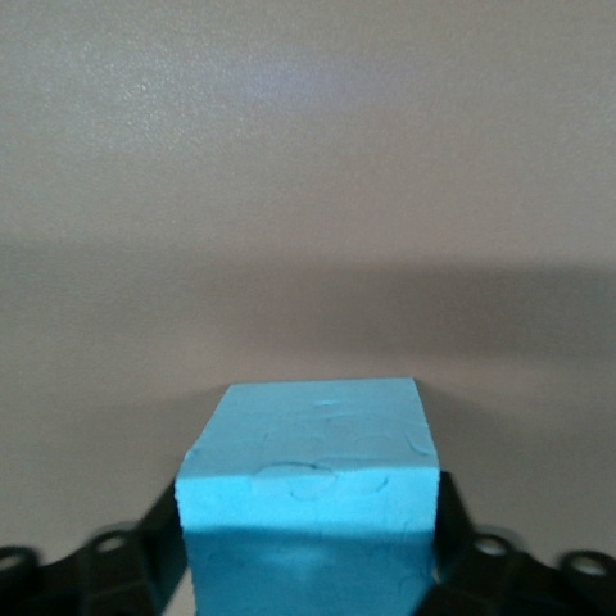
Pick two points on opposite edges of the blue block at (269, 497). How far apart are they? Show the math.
True size ≈ 6.0 cm
Edges: (177, 497), (436, 497)
Apparent size = 436 - 177 = 259 px
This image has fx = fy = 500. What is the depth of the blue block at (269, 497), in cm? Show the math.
Depth = focal length * true size / apparent size = 500 * 6.0 / 259 = 11.6 cm
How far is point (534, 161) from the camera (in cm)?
15.2
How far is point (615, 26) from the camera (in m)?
0.14
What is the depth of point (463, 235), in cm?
15.7
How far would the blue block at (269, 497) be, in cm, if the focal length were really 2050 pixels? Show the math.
Depth = focal length * true size / apparent size = 2050 * 6.0 / 259 = 47.5 cm
